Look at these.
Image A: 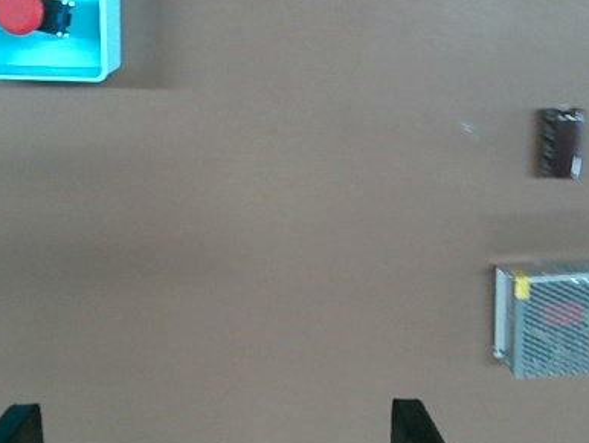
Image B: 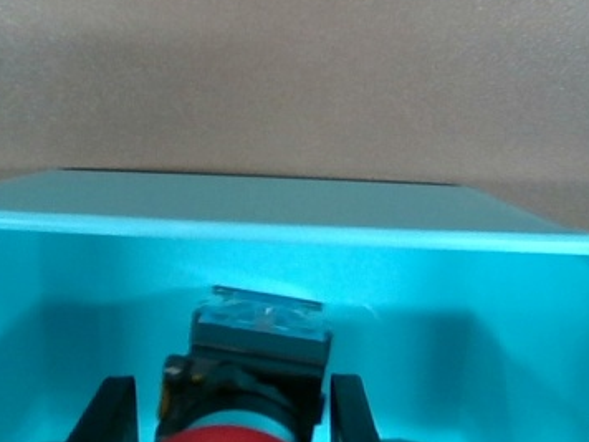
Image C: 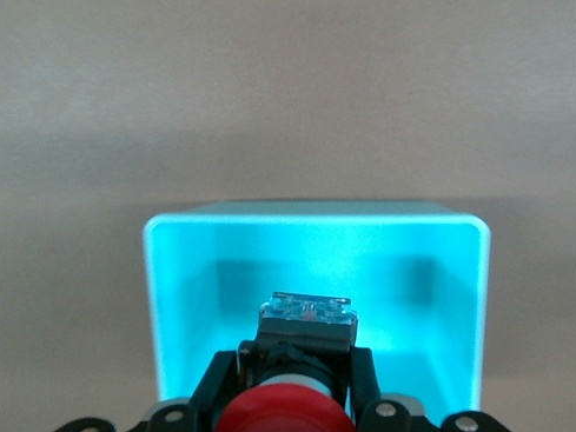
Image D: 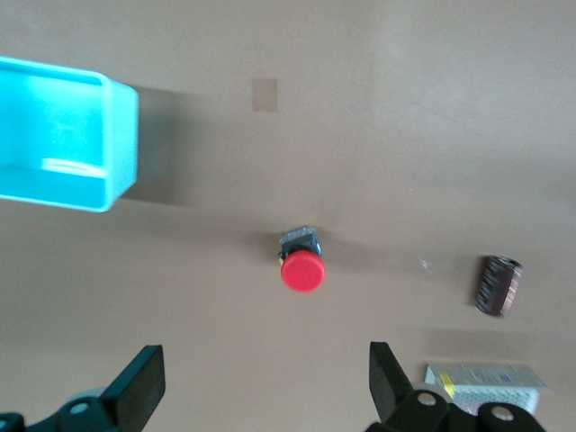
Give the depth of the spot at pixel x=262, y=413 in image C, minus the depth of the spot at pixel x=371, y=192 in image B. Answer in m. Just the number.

-0.046

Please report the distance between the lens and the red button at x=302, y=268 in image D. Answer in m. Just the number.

0.301

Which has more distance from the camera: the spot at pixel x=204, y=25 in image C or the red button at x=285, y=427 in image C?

spot at pixel x=204, y=25 in image C

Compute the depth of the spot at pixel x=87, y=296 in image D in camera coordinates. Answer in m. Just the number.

0.388

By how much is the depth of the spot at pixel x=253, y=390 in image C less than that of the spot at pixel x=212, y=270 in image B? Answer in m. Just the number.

0.065

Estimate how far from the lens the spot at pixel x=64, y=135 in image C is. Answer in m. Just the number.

0.262

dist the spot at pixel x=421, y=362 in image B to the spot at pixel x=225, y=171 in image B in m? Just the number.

0.080

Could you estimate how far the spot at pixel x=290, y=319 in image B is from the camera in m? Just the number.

0.156

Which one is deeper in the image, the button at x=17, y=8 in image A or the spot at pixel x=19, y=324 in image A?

spot at pixel x=19, y=324 in image A

